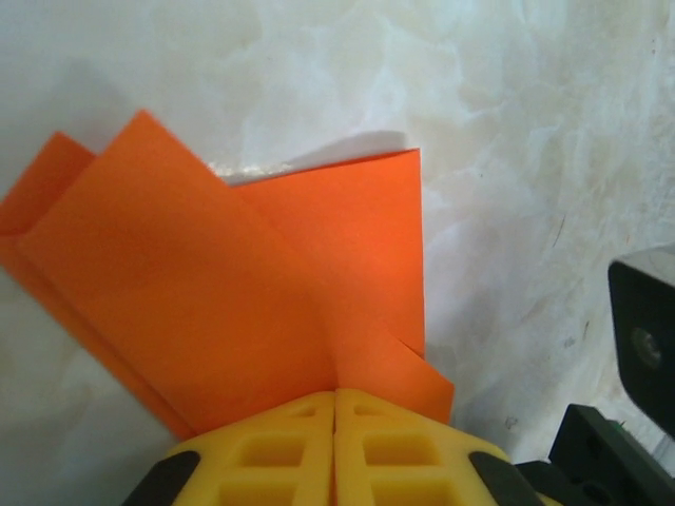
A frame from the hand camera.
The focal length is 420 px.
Q: Check whether the distance from the camera to the point at <632, 485> is below 2 inches.
A. No
B. Yes
A: A.
Q: Looking at this photo, is the point at <341, 336> farther from the camera than the point at <198, 232>?
A. No
B. Yes
A: B.
Q: Compute the depth of the point at <447, 79> in camera coordinates.
A. 3.8 inches
B. 2.4 inches
A: A.
Q: From this vantage point, how far off is the point at <411, 193>?
A. 7.0 inches
B. 3.6 inches
C. 1.8 inches
D. 13.7 inches
A: B.
Q: Distance of the point at <411, 193> relative to the point at <198, 232>?
A. 0.9 inches
B. 1.9 inches
C. 0.4 inches
A: B.
